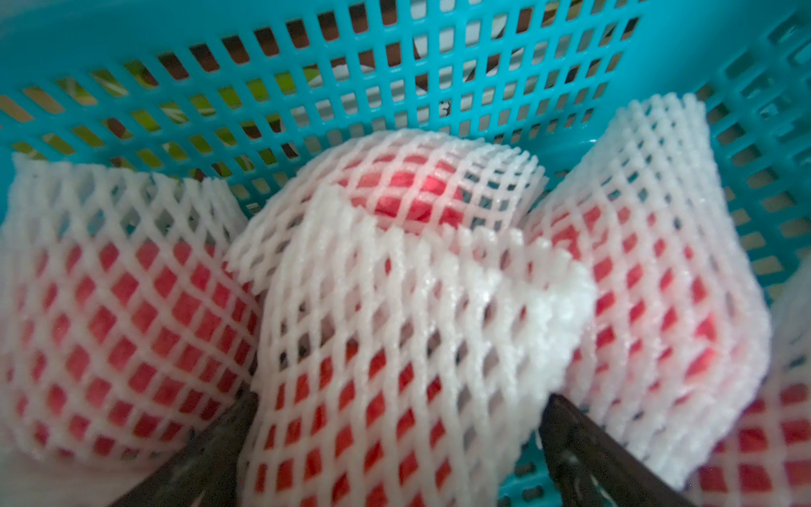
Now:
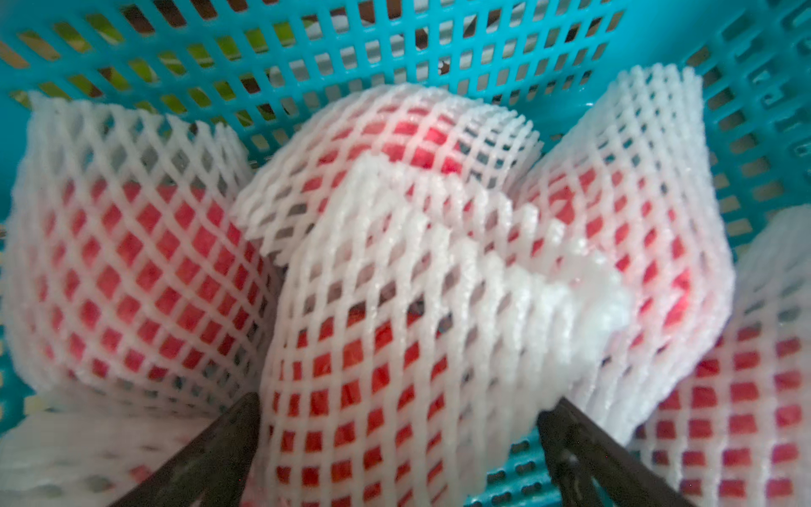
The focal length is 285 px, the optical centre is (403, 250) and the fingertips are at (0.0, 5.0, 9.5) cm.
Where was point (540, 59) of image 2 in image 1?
[541, 99]
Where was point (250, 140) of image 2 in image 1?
[251, 183]
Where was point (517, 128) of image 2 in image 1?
[522, 165]
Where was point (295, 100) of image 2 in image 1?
[296, 144]
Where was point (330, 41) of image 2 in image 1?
[331, 88]
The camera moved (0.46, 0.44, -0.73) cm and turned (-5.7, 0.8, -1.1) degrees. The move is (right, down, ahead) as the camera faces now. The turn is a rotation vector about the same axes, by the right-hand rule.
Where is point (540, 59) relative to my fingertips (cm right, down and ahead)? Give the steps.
Match in image 1: (541, 99)
Lens distortion: small
With the camera's turn undone = (541, 99) rotated by (5.7, -0.8, 1.1) degrees = (548, 65)
Disparity in x = 548 - 540 = 8 px, too small to triangulate
Depth by eye ≈ 13.3 cm
Right of the camera ≈ 6.4 cm
Down from the camera ≈ -8.4 cm
From the fingertips = (right, down, depth) - fingertips = (6.4, -8.4, 13.3) - (0.0, 5.0, 9.5) = (6.4, -13.4, 3.8) cm
Between the fingers? no
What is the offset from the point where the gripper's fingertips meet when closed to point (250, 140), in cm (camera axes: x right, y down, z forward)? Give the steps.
Match in image 1: (251, 183)
Lens distortion: small
With the camera's turn undone = (251, 183) rotated by (5.7, -0.8, 1.1) degrees = (243, 149)
Disparity in y = 149 - 140 = 9 px, too small to triangulate
Depth by eye ≈ 13.5 cm
Right of the camera ≈ -7.3 cm
Down from the camera ≈ -4.9 cm
From the fingertips = (right, down, depth) - fingertips = (-7.3, -4.9, 13.5) - (0.0, 5.0, 9.5) = (-7.3, -9.9, 4.0) cm
Between the fingers? no
